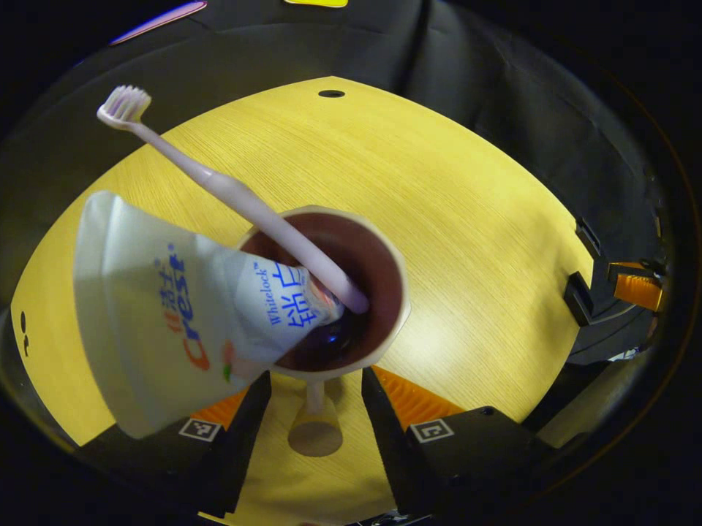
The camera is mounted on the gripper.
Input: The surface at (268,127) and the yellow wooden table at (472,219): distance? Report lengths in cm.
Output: 32.6 cm
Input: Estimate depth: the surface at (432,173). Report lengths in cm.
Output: 27.5 cm
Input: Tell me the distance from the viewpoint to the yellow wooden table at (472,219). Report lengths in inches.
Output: 9.8 in
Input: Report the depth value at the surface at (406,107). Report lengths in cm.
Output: 36.8 cm
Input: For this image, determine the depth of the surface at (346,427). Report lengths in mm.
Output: 145 mm
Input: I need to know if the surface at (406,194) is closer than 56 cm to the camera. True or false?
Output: true
